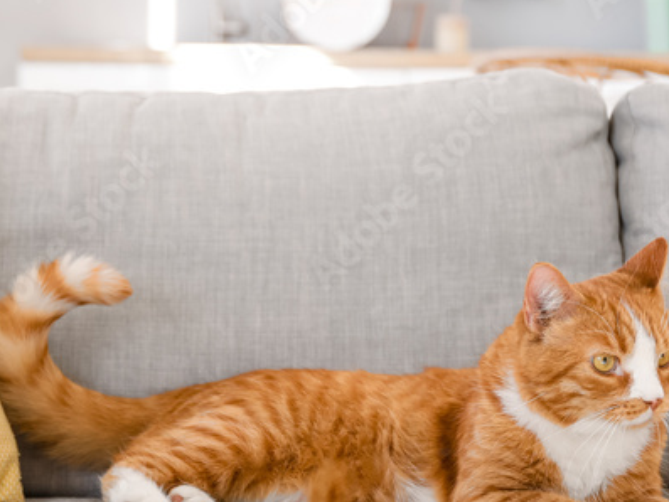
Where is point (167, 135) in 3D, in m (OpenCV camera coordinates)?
(-0.19, -0.13, 1.49)

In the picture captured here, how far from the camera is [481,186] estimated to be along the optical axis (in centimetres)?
148

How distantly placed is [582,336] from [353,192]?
34 cm

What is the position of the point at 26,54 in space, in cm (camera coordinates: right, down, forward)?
(-88, -56, 365)

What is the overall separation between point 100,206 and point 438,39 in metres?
2.70

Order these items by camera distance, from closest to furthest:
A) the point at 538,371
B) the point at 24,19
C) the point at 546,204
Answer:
1. the point at 538,371
2. the point at 546,204
3. the point at 24,19

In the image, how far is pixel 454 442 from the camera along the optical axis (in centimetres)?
130

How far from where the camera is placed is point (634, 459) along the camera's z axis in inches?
50.4

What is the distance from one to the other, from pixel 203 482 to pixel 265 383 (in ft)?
0.42

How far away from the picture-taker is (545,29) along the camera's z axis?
428 cm

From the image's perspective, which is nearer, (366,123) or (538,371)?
(538,371)

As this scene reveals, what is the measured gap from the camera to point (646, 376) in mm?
1235

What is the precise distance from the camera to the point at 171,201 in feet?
4.77

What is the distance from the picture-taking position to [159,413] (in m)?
1.35

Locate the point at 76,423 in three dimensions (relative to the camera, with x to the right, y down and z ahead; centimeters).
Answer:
(-27, 18, 134)

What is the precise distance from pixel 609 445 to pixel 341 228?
38 cm

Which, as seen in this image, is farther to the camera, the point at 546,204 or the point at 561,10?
the point at 561,10

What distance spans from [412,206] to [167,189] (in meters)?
0.28

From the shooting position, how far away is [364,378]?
52.6 inches

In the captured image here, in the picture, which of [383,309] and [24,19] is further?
[24,19]

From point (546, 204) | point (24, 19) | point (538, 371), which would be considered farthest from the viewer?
point (24, 19)

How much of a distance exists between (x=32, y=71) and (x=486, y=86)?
238cm

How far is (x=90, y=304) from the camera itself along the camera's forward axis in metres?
1.35
